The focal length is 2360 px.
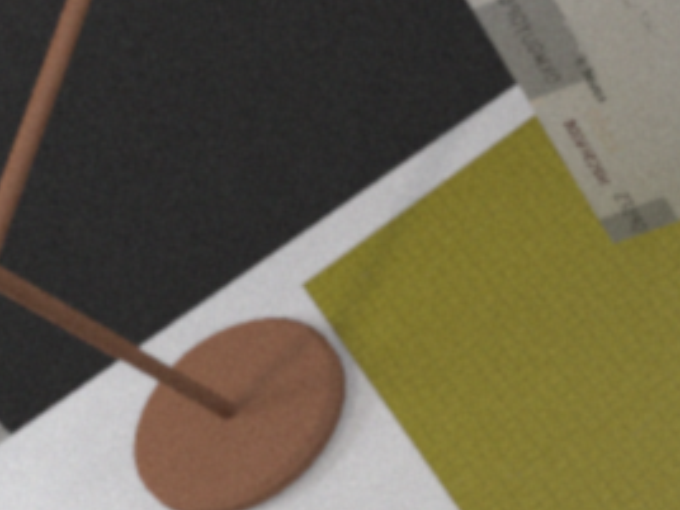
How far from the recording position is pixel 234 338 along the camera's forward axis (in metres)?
1.52

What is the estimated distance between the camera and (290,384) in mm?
1470

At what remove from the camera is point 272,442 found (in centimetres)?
144.6

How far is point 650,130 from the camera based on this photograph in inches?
53.94

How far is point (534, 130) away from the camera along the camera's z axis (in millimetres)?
1535

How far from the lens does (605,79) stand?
52.75 inches
